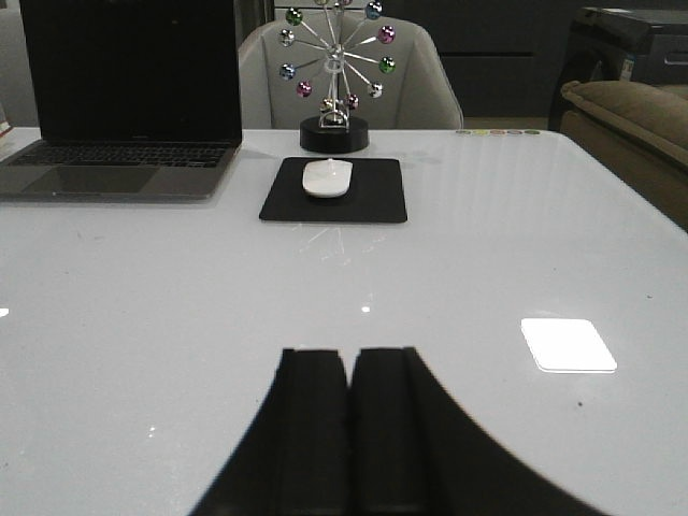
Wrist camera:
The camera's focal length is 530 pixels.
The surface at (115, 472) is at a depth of 0.30m.
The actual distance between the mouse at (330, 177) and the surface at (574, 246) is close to 0.28m.
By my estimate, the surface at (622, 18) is 1.75m from the camera.
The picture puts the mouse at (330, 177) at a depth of 0.63m.
